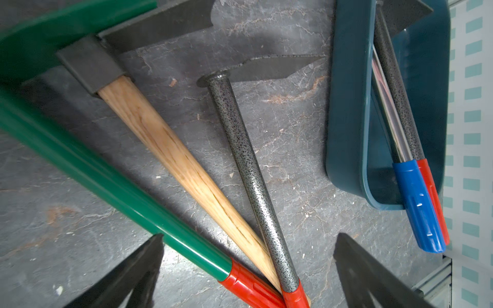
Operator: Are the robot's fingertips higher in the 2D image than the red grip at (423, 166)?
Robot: Nope
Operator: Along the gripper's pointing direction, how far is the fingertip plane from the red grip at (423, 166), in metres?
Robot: About 0.142 metres
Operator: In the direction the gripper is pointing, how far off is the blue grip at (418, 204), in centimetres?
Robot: About 10.8 centimetres
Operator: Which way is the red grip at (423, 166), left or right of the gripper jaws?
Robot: Right
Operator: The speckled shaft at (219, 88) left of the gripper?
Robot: Yep
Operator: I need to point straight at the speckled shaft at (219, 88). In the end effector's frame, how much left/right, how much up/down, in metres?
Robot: 0.025 metres to the left, then 0.064 metres up
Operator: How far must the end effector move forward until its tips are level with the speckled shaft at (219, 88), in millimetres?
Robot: About 99 millimetres
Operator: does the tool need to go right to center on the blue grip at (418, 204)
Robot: Yep
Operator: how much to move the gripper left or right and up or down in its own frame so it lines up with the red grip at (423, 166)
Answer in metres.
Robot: 0.245 metres to the right, then 0.040 metres down
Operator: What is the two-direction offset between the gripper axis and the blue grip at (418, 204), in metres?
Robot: 0.223 metres to the right, then 0.074 metres down
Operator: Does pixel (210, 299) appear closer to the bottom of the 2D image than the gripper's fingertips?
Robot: Yep
